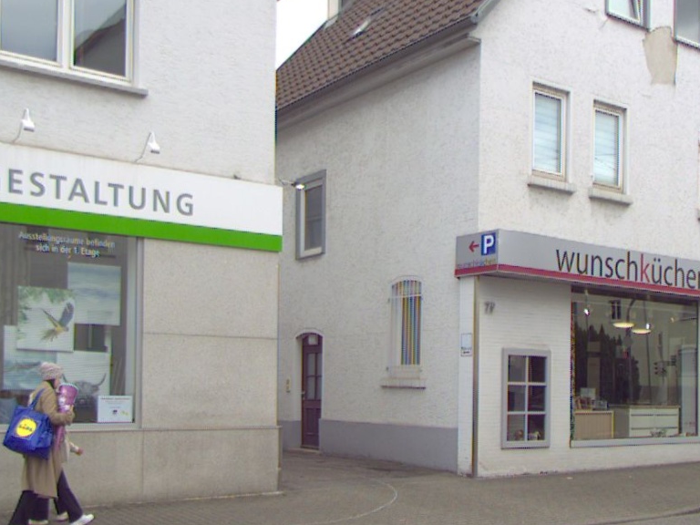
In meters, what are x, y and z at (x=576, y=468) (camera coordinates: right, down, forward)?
(3.54, 3.09, 13.86)

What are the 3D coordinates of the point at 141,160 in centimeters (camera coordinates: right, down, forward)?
(-245, -113, 1069)

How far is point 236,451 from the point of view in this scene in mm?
11015

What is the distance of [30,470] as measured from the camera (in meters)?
8.15

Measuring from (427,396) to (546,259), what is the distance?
2.78 metres

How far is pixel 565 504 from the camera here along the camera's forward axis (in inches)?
422

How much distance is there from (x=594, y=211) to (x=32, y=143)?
374 inches

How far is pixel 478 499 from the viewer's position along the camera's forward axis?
35.3 feet

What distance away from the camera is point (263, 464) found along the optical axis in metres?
11.2

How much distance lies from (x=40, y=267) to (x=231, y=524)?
1027 centimetres

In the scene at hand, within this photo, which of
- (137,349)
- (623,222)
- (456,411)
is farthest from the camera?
(623,222)

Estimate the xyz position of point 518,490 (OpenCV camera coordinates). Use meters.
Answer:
(2.21, 2.88, 11.59)

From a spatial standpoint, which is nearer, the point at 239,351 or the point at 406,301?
the point at 239,351

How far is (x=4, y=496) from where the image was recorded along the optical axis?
30.7ft

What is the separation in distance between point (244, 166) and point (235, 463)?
3.63 meters

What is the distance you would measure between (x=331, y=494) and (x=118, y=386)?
9.27ft

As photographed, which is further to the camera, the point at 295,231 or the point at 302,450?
the point at 295,231

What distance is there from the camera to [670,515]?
10325mm

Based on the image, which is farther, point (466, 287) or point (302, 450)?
point (302, 450)

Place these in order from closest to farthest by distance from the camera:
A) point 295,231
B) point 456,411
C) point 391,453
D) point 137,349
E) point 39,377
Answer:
point 39,377, point 137,349, point 456,411, point 391,453, point 295,231

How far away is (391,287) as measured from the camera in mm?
15512

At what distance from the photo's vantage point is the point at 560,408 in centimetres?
1463

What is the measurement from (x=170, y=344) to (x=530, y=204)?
667cm
